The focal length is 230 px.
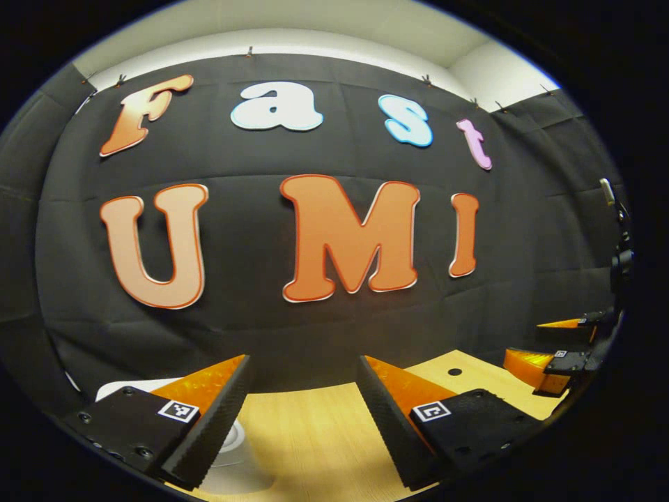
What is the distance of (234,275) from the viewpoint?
0.520 meters

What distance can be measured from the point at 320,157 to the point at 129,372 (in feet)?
3.257

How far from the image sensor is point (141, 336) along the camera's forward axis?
42.6cm

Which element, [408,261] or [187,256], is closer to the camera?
[187,256]

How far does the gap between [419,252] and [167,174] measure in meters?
0.783

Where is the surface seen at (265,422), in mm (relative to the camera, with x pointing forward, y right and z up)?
(428, -166, -549)

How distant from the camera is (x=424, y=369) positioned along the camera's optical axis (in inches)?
27.97

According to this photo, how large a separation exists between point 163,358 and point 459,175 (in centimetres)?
124.0

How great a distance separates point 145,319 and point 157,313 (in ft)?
0.180

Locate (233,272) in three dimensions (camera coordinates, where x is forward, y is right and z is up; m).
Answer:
(0.518, -0.254, -0.061)

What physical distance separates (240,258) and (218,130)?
40.6 centimetres

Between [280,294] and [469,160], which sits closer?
[280,294]

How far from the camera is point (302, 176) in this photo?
537 millimetres

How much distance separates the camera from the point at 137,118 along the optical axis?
1.184 ft

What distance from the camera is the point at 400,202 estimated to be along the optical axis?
2.099 feet

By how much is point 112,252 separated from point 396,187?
2.784 feet

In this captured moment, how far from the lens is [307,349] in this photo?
1.954ft

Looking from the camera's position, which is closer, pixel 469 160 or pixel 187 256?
pixel 187 256

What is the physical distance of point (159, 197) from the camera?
0.423 m

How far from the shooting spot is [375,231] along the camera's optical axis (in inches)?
24.45

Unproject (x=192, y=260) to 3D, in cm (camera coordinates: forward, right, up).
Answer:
(46.4, -34.3, -2.5)
